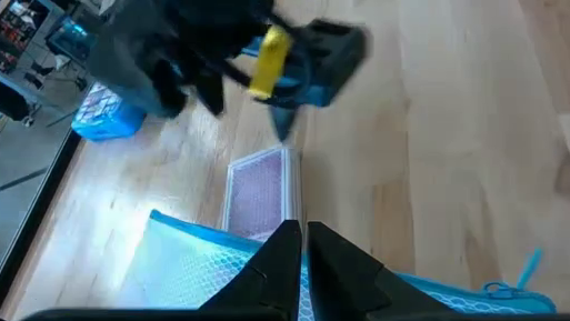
What's the depth of point column 246, row 297 in this frame (cm)? 6 cm.
What's the depth of point column 15, row 138 in this frame (cm)? 389 cm.
What's the depth of the flat pink box near column 261, row 193 in this frame (cm)? 32 cm.
What's the depth of point column 329, row 116 in this frame (cm)? 33 cm.
